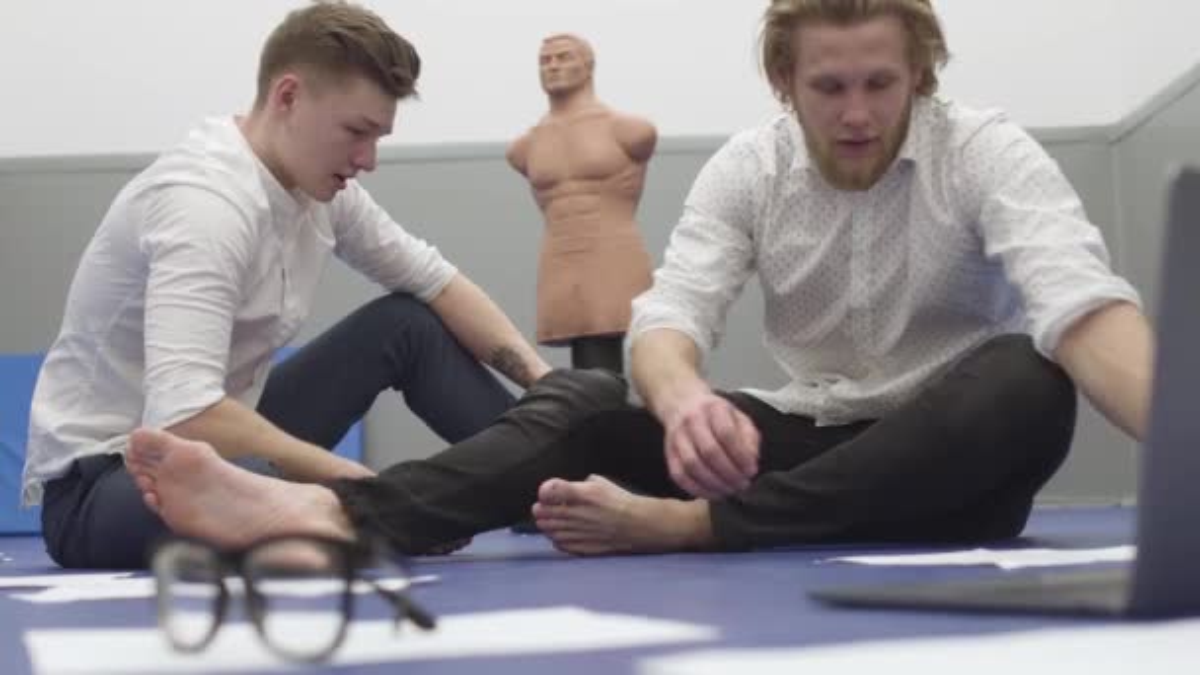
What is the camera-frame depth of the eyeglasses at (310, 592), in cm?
61.3
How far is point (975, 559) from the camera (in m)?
1.27
